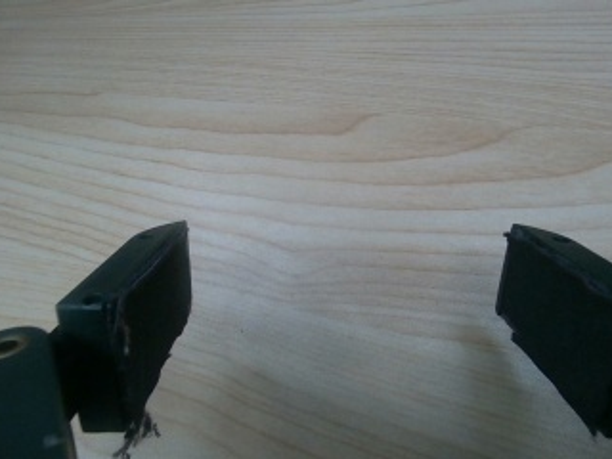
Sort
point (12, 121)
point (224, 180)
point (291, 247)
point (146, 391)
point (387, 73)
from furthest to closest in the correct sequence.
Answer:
point (12, 121) → point (387, 73) → point (224, 180) → point (291, 247) → point (146, 391)

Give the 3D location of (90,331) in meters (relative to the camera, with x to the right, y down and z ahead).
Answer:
(-0.033, 0.016, 0.063)

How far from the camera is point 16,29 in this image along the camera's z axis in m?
0.26

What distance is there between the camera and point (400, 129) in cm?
15.8

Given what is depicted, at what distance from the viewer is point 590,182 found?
132 millimetres

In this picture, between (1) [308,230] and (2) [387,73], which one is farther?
(2) [387,73]

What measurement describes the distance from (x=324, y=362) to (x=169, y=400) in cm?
4.3

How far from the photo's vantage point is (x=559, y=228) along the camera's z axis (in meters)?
0.12

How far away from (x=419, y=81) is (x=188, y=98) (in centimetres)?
10.2

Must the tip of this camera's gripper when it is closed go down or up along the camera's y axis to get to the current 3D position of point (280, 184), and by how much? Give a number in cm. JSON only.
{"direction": "up", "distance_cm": 2.3}

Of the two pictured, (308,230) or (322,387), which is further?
(308,230)

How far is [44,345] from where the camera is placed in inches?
2.38

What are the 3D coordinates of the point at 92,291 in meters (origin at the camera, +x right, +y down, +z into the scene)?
(-0.034, 0.010, 0.065)

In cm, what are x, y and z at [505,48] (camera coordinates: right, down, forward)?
(8.5, -7.7, 17.6)

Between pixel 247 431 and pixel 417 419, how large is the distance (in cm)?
4.2

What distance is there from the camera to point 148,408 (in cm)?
11.1

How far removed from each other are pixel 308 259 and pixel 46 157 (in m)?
0.13

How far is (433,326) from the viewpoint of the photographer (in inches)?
4.45

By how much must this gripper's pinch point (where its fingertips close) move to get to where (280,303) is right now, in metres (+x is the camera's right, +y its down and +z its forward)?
(-0.016, 0.015, 0.011)

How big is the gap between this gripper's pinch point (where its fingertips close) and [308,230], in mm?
26

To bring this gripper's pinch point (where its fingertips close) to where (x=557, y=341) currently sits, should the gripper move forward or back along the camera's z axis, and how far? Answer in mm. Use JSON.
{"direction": "back", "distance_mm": 35}

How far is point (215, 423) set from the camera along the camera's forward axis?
0.11 m

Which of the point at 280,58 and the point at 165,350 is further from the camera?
the point at 280,58

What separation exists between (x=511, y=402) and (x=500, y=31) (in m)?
0.16

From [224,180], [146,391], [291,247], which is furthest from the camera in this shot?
[224,180]

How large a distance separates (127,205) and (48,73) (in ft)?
0.40

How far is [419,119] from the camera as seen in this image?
6.27 inches
